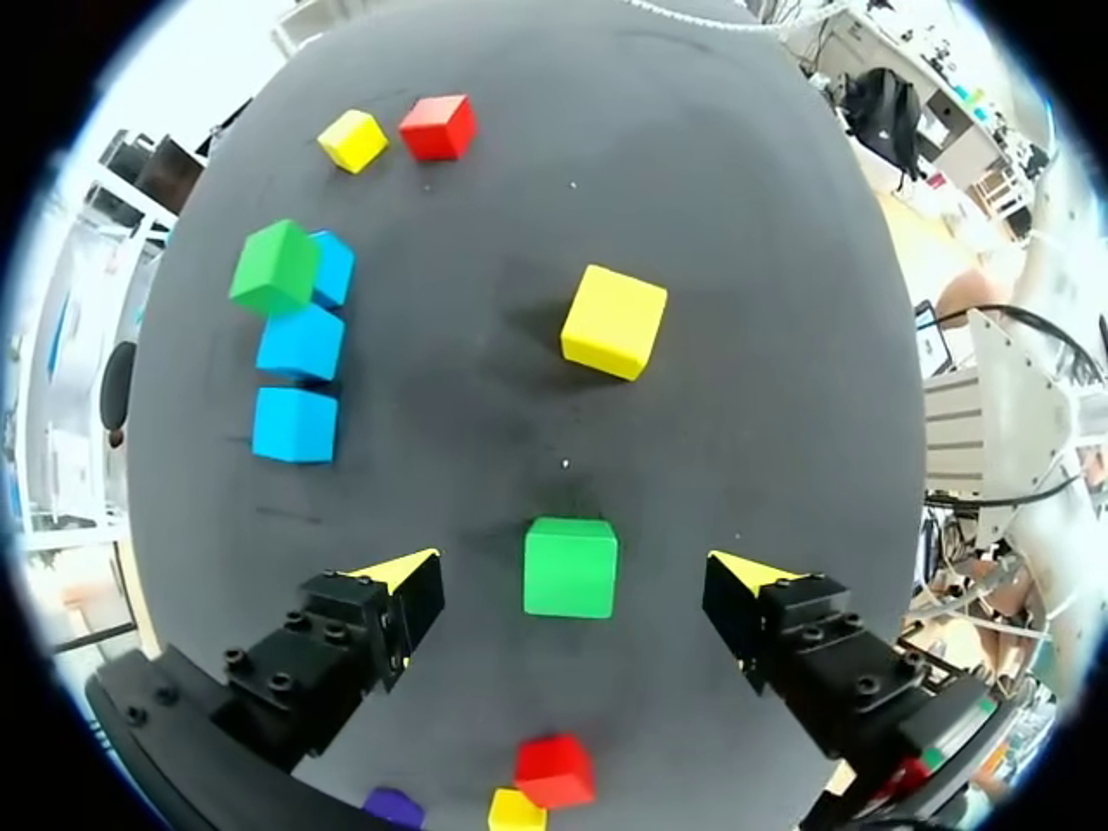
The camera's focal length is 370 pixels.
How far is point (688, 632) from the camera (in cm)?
13.9
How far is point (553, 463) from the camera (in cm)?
14.6
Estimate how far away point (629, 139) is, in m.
0.160
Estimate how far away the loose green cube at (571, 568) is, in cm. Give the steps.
True span ≈ 3.1 cm
Edge pixels: (523, 568), (617, 568)
Span in the image = 617 − 523 = 94 px
Depth = focal length × true span ÷ span in the image = 370 × 3.1 ÷ 94 = 12.2 cm
